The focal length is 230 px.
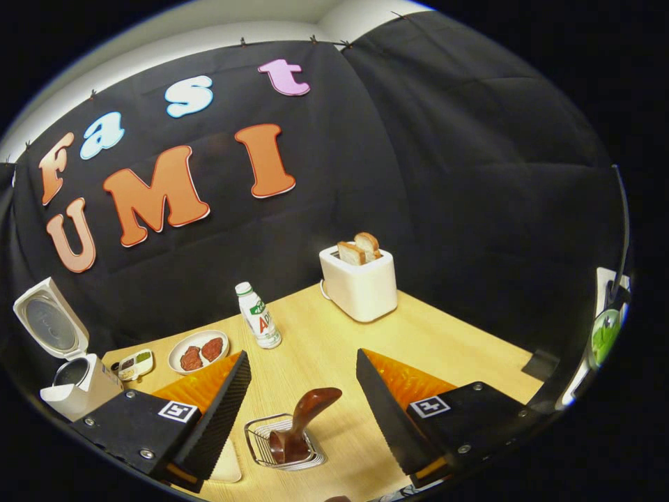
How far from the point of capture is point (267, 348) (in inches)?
17.84

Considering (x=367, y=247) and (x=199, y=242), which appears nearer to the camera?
(x=367, y=247)

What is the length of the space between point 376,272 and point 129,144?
0.929m

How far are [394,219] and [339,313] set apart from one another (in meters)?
0.621

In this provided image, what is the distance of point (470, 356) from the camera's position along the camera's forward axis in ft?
0.980

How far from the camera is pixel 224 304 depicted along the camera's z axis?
749 millimetres

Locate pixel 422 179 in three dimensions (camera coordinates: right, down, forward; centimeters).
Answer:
(38.2, -33.7, 85.2)

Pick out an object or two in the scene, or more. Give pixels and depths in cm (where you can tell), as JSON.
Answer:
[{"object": "plate", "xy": [198, 351], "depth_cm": 47.5}, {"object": "wire chopstick holder", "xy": [283, 443]}, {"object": "wooden spoon", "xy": [303, 418]}, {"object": "bottle", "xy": [259, 315], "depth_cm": 42.8}, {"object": "rice cooker", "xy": [74, 379]}, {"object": "toaster", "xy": [359, 279], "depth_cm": 45.1}]

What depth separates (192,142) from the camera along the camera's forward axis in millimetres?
568

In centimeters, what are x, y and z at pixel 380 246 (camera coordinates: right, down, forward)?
(21.2, -2.4, 100.4)

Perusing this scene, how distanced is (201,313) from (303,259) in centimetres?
47.1

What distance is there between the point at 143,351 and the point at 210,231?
550mm

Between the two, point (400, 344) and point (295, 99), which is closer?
point (400, 344)

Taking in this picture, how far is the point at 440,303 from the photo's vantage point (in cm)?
98.8

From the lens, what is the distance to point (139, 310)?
1.939ft

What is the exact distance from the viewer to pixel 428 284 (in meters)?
1.031

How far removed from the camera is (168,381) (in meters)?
0.352

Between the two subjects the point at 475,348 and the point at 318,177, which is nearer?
the point at 475,348
